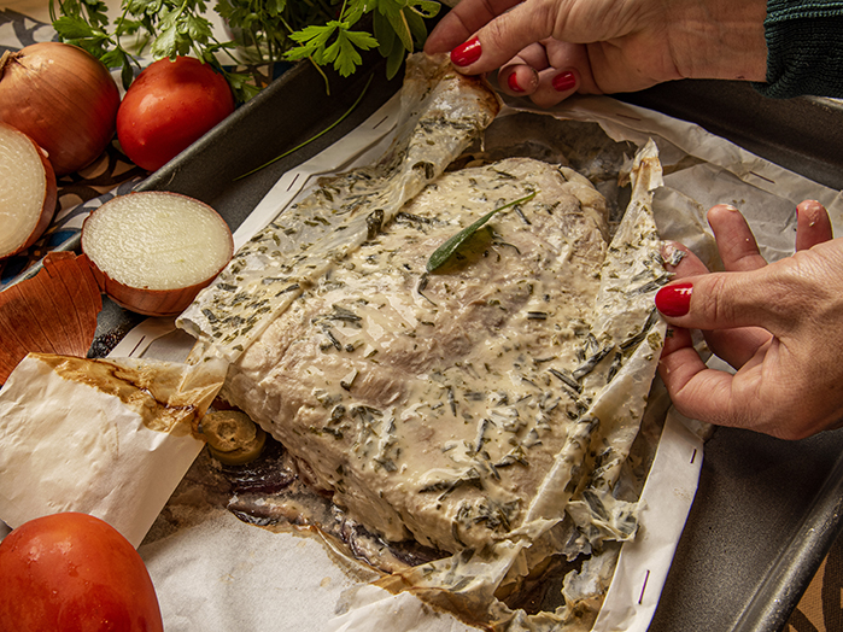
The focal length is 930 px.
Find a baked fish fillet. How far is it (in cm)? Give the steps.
Pixel: (450, 341)
Edges: (323, 182), (602, 537)
Size in pixels = √((602 - 323)² + (537 - 182)²) = 452 px
Actual size ≈ 18.9 cm
Distance from the camera = focal length · actual size / size in pixels = 930 · 18.9 / 452 = 38.9 cm
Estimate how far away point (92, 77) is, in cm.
51.0
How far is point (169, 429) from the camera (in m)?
0.380
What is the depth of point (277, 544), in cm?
38.4
